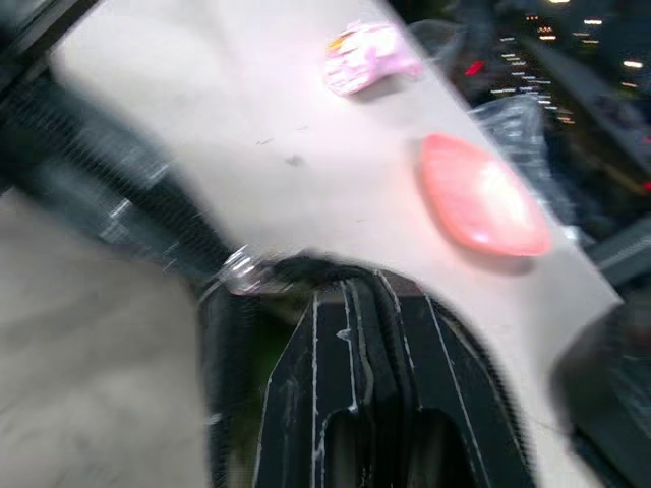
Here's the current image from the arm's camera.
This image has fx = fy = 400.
**How far away from the viewer does the surface at <326, 97> sit?
(1) 33 in
(2) 16 in**
2

**Where along the depth axis is the surface at <500, 130>, counting from the camera?
(1) 56 in
(2) 21 in
(3) 34 in
(4) 92 in**
3

**Who is nearer to the camera, the surface at <322, 212> or the surface at <391, 110>?
(1) the surface at <391, 110>
(2) the surface at <322, 212>**
2

**What's the length of the vector from the surface at <500, 130> to the surface at <391, 110>?
(1) 20 in
(2) 9 in**
1

**So how far away from us is the surface at <314, 332> in this picture?
(1) 1 in
(2) 3 in**
2

**Estimate how far from the lens the surface at <480, 160> is.
(1) 70 in
(2) 34 in
(3) 143 in
(4) 17 in**
4

**Tell me how far into the scene the surface at <67, 420> sits, measured from the camera.
(1) 6 in
(2) 10 in
(3) 4 in**
1

